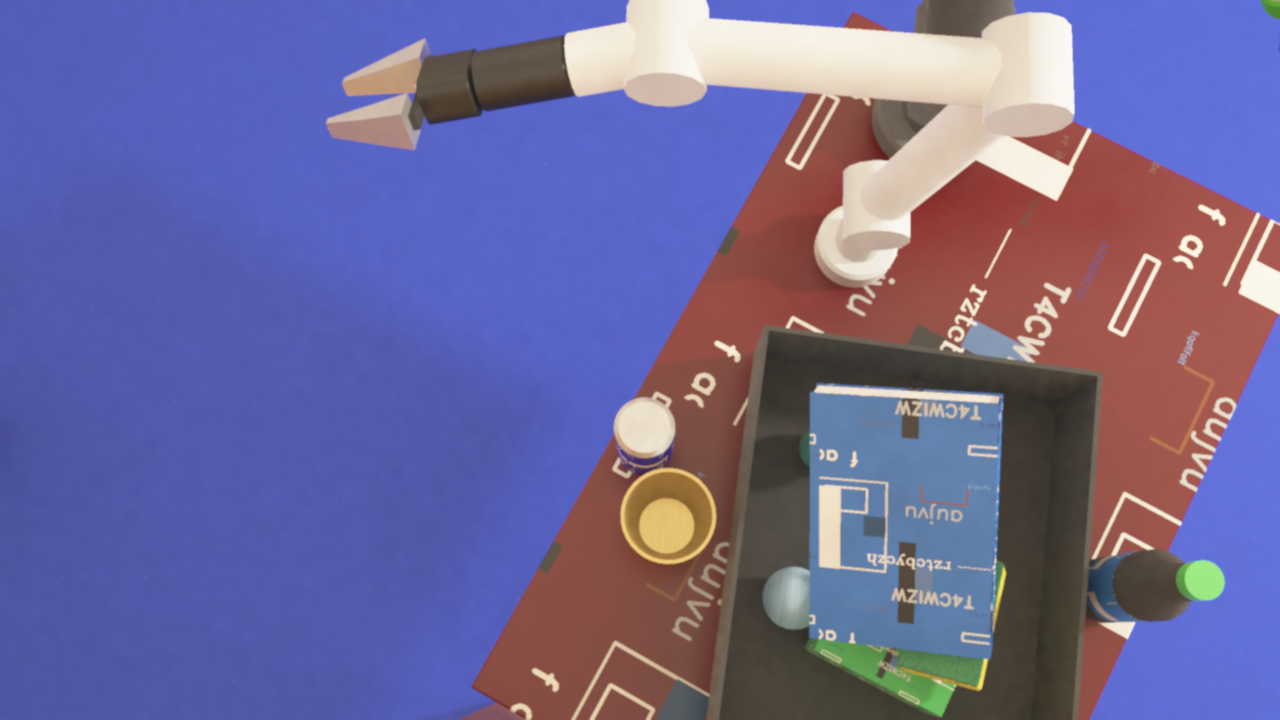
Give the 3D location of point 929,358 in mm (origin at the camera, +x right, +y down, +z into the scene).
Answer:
(261, -1, 1158)

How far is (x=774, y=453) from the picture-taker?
1.238 metres

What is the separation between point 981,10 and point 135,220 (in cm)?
141.0

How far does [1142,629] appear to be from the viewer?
1.827 m

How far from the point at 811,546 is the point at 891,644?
10.7 centimetres

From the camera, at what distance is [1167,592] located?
102.3 centimetres

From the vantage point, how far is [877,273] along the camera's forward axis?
4.080ft

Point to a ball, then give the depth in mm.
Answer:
(788,597), 1155 mm

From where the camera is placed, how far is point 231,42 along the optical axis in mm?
2025

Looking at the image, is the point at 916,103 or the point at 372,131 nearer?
the point at 372,131

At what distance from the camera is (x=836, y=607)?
1.097 m

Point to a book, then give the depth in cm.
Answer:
[904,517], 105.8 cm

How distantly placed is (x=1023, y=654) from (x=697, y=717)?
309 millimetres

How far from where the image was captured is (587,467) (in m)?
1.881

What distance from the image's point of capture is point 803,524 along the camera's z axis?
1223mm

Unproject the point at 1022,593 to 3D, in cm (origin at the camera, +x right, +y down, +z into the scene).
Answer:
(35.9, 21.9, 120.8)

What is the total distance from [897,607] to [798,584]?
4.26 inches

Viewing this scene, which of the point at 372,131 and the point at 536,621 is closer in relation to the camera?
the point at 372,131
